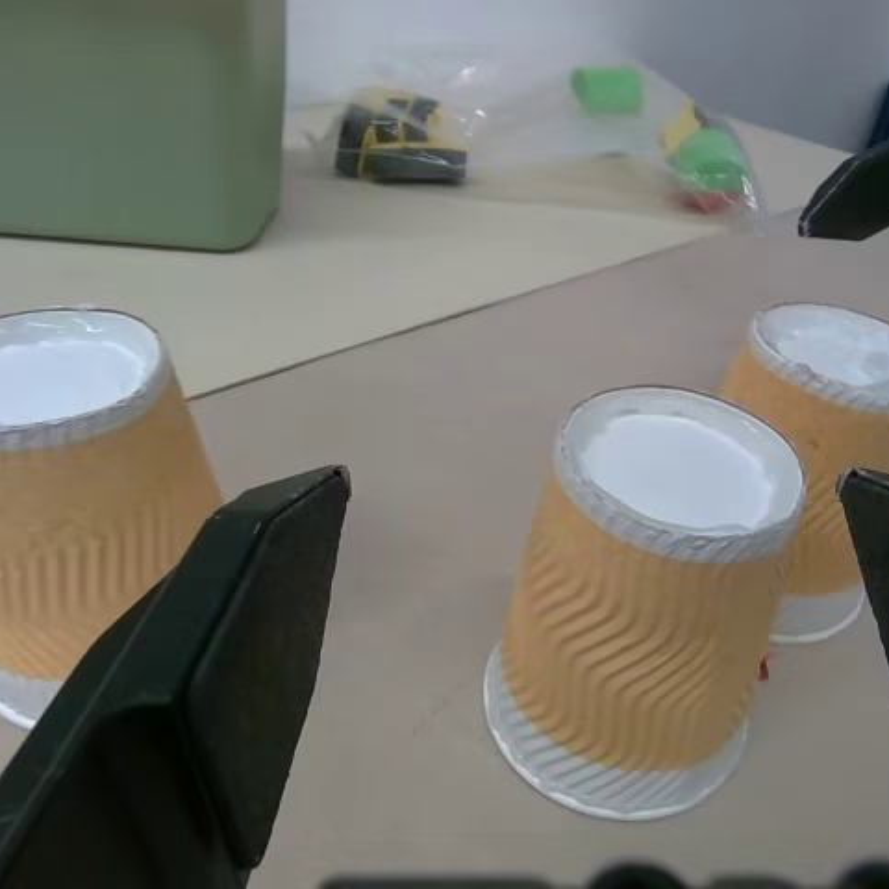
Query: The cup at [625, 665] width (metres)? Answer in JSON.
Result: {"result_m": 0.060}
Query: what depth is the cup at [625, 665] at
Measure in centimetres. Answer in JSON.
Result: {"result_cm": 16.8}
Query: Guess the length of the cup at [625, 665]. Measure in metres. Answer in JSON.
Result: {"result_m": 0.109}
